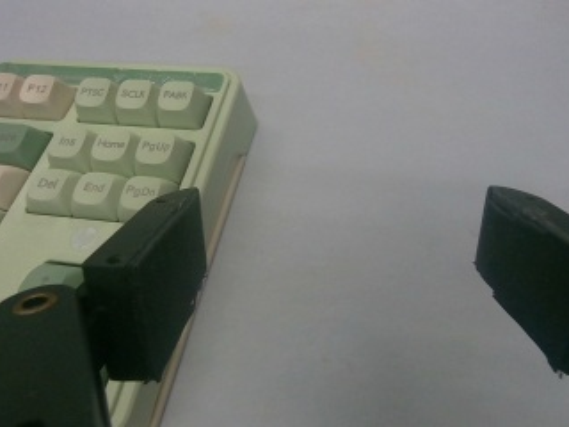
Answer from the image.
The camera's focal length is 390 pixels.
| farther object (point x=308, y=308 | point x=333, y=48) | point x=333, y=48 |
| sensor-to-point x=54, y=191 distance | 0.143 m |
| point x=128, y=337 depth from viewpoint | 0.071 m |
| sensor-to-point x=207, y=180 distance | 0.152 m |
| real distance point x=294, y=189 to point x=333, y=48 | 0.099 m |
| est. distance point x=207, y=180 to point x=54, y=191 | 0.053 m |
